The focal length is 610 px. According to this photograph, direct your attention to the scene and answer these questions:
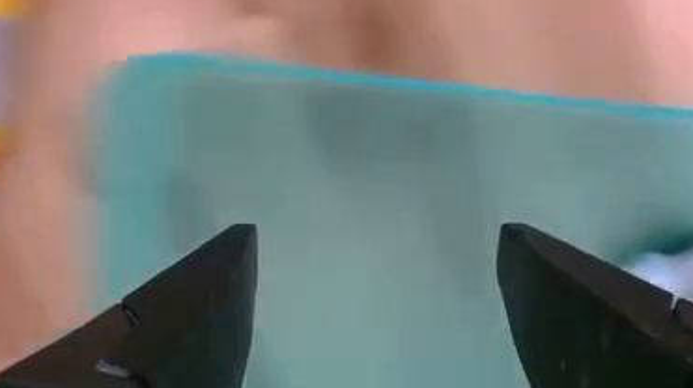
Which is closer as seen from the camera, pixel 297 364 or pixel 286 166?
pixel 286 166

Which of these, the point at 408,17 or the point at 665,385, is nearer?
the point at 665,385

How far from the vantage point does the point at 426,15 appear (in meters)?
0.22

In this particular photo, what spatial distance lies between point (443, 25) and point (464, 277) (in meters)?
0.10

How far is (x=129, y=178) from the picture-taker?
224 mm

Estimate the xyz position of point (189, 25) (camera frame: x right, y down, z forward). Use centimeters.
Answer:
(-5.6, -6.0, 21.3)

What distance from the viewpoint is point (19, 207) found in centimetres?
22.3

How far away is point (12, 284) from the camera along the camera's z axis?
23.0cm

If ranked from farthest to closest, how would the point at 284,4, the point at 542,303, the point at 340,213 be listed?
the point at 340,213, the point at 284,4, the point at 542,303

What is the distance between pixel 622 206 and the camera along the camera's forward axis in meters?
0.25

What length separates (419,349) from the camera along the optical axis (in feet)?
0.83

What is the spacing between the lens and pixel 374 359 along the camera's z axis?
0.829 ft

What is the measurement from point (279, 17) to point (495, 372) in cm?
16.8

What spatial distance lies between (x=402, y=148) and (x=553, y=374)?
145mm

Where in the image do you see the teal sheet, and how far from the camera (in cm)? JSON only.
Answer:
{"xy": [449, 250], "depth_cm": 24.4}

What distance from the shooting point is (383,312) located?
0.814ft

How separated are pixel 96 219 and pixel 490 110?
6.06 inches

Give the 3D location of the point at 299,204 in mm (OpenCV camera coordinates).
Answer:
(-18, 4, 233)
